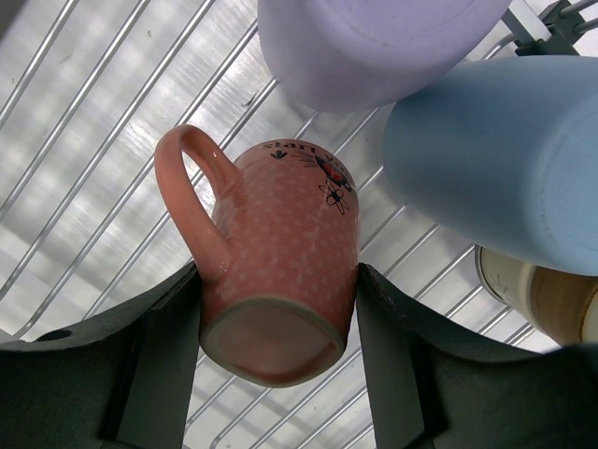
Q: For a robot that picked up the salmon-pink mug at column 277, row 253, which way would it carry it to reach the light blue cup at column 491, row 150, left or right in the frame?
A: right
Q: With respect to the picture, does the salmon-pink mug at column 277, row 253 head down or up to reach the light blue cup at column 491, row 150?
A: up
